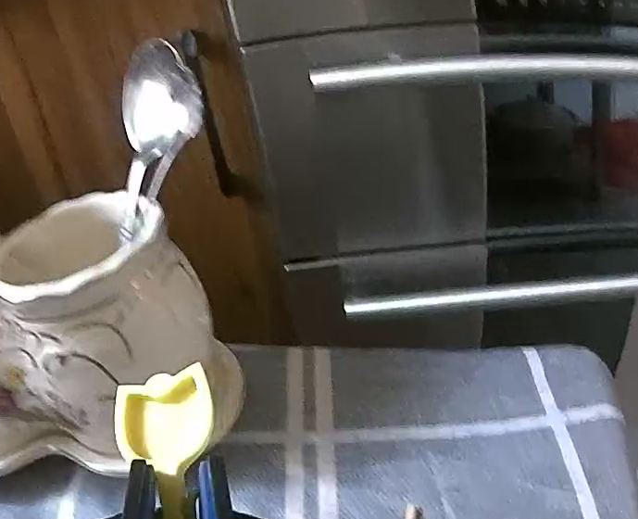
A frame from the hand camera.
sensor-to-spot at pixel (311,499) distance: 0.239 m
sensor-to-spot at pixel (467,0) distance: 0.432 m
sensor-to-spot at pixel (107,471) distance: 0.234 m
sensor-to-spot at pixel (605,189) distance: 0.522 m
